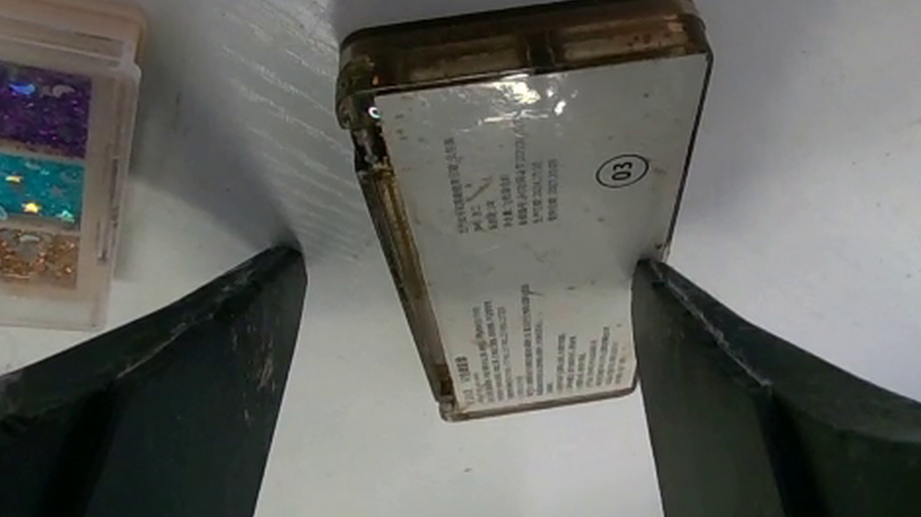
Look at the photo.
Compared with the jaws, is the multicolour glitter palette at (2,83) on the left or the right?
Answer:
left
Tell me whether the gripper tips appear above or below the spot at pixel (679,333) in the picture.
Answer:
above
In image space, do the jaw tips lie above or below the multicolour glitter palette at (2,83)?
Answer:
below
